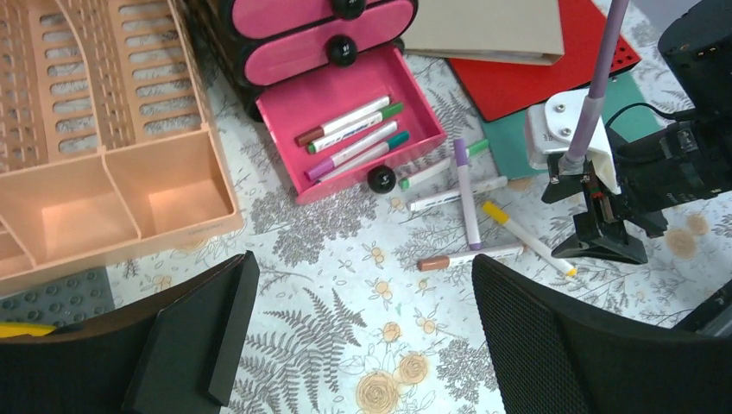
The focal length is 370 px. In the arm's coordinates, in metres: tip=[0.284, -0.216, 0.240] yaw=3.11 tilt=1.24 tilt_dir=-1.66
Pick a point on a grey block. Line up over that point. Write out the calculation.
Grey block: at (59, 304)
Spot straight below the gripper: (328, 313)
Error right in the image ~ -0.234 m
Error up in the image ~ 0.003 m
Image right, in the arm's axes = (cos(yaw), sin(yaw)) = (cos(3.11), sin(3.11)) = (-1.000, 0.032)
Image up, in the arm's axes = (-sin(yaw), cos(yaw)) = (-0.032, -1.000)
Move = error right * image right + error up * image up = -0.234 * (-1.000, 0.032) + 0.003 * (-0.032, -1.000) = (0.234, -0.010) m
Target = tip + move = (0.284, -0.216) + (0.234, -0.010) = (0.518, -0.226) m
Distance to move = sqrt(0.234**2 + (-0.010)**2) = 0.234 m
Lined up to begin with (within 0.02 m)? 0.234 >= 0.02, so no
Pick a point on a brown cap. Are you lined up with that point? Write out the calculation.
Brown cap: at (435, 263)
Spot straight below the gripper: (328, 313)
Error right in the image ~ 0.106 m
Error up in the image ~ 0.051 m
Image right, in the arm's axes = (cos(yaw), sin(yaw)) = (cos(3.11), sin(3.11)) = (-1.000, 0.032)
Image up, in the arm's axes = (-sin(yaw), cos(yaw)) = (-0.032, -1.000)
Move = error right * image right + error up * image up = 0.106 * (-1.000, 0.032) + 0.051 * (-0.032, -1.000) = (-0.108, -0.048) m
Target = tip + move = (0.284, -0.216) + (-0.108, -0.048) = (0.176, -0.264) m
Distance to move = sqrt((-0.108)**2 + (-0.048)**2) = 0.118 m
Lined up (within 0.02 m)? 0.118 >= 0.02, so no
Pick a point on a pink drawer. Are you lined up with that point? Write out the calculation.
Pink drawer: at (300, 103)
Spot straight below the gripper: (328, 313)
Error right in the image ~ -0.041 m
Error up in the image ~ 0.226 m
Image right, in the arm's axes = (cos(yaw), sin(yaw)) = (cos(3.11), sin(3.11)) = (-1.000, 0.032)
Image up, in the arm's axes = (-sin(yaw), cos(yaw)) = (-0.032, -1.000)
Move = error right * image right + error up * image up = -0.041 * (-1.000, 0.032) + 0.226 * (-0.032, -1.000) = (0.034, -0.227) m
Target = tip + move = (0.284, -0.216) + (0.034, -0.227) = (0.318, -0.443) m
Distance to move = sqrt(0.034**2 + (-0.227)**2) = 0.230 m
Lined up (within 0.02 m)? 0.230 >= 0.02, so no
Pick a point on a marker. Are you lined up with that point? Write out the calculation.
Marker: at (494, 211)
Spot straight below the gripper: (328, 313)
Error right in the image ~ 0.179 m
Error up in the image ~ 0.112 m
Image right, in the arm's axes = (cos(yaw), sin(yaw)) = (cos(3.11), sin(3.11)) = (-1.000, 0.032)
Image up, in the arm's axes = (-sin(yaw), cos(yaw)) = (-0.032, -1.000)
Move = error right * image right + error up * image up = 0.179 * (-1.000, 0.032) + 0.112 * (-0.032, -1.000) = (-0.183, -0.106) m
Target = tip + move = (0.284, -0.216) + (-0.183, -0.106) = (0.101, -0.322) m
Distance to move = sqrt((-0.183)**2 + (-0.106)**2) = 0.211 m
Lined up (within 0.02 m)? 0.211 >= 0.02, so no
